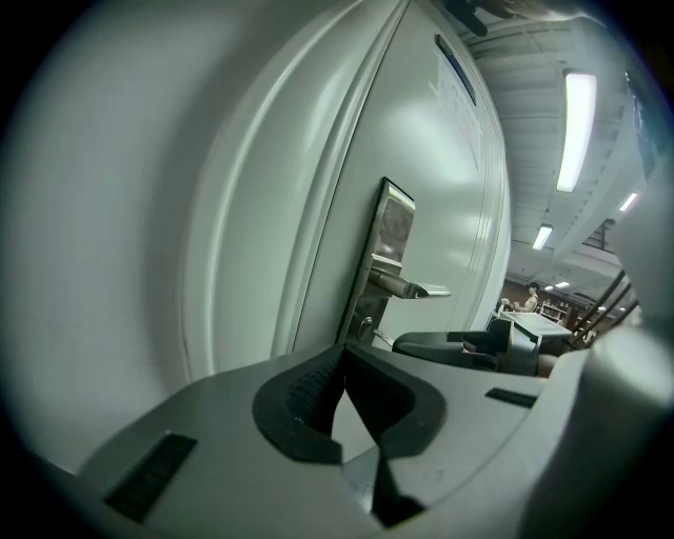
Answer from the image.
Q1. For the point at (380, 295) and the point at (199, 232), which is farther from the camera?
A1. point at (380, 295)

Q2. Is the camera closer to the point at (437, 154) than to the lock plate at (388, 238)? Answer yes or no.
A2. no

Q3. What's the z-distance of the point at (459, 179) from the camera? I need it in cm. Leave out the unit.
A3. 30.6

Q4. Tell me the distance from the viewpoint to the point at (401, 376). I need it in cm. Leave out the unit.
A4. 6.3

